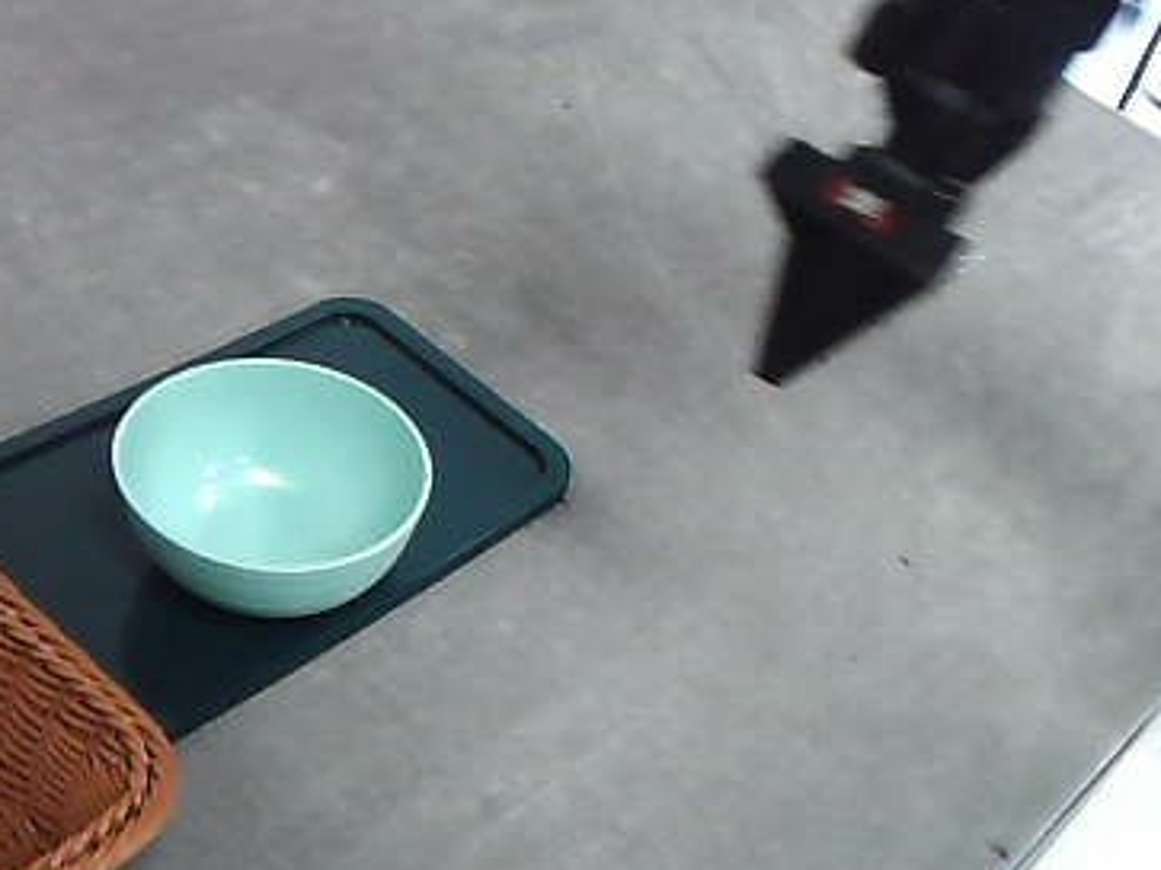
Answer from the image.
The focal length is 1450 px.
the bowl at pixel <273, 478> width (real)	0.120 meters.
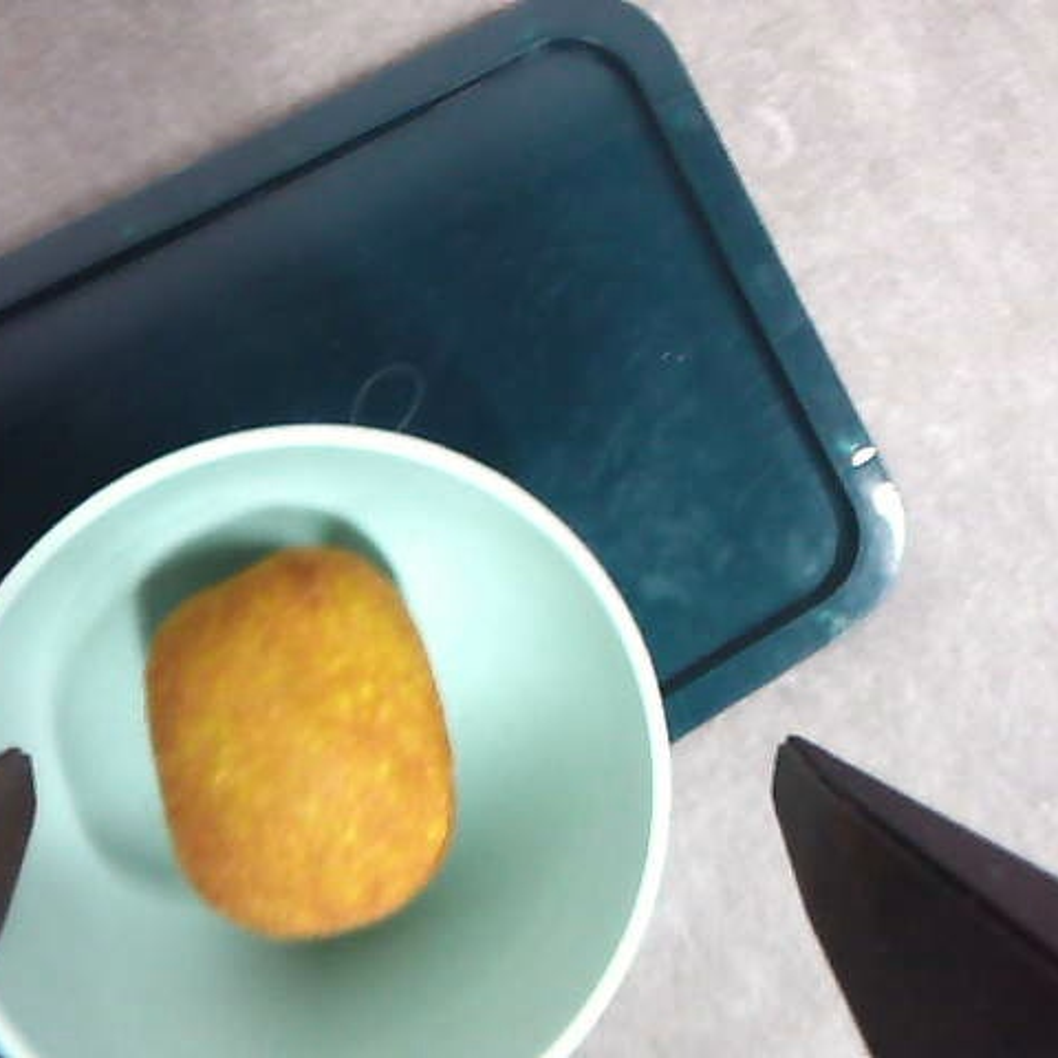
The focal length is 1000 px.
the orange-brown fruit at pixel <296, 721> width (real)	0.053 meters.
